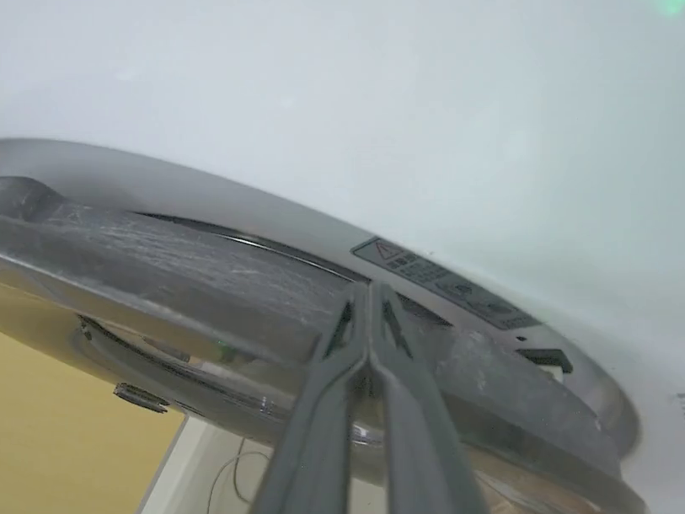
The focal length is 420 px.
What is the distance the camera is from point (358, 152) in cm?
10.9

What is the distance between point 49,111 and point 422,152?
12.0 centimetres

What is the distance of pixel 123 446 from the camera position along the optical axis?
1064 millimetres

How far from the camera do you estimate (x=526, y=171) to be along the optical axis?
9.7 cm

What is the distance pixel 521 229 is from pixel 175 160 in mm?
106

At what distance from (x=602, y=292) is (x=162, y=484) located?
1294mm

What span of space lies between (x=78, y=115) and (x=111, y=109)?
1.5cm

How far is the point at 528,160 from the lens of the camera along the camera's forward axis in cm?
9.6

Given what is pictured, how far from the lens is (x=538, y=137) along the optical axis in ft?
0.302

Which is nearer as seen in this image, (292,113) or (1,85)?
(292,113)

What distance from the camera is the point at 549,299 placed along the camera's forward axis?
0.412ft

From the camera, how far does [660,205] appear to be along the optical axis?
9.1 centimetres

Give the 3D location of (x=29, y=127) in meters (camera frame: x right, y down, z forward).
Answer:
(-0.107, -0.044, 0.145)

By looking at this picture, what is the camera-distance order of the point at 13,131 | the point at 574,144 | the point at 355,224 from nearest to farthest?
the point at 574,144, the point at 355,224, the point at 13,131

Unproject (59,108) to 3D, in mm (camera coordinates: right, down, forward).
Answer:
(-89, -47, 134)

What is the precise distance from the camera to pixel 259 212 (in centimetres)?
13.9

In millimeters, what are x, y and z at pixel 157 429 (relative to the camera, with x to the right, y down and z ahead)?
(-499, 465, 1115)

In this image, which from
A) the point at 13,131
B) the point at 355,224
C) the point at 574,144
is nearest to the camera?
the point at 574,144

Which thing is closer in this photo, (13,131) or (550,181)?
(550,181)

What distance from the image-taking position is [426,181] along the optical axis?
0.355ft

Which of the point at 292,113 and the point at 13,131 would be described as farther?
the point at 13,131

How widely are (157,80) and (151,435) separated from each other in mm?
1211
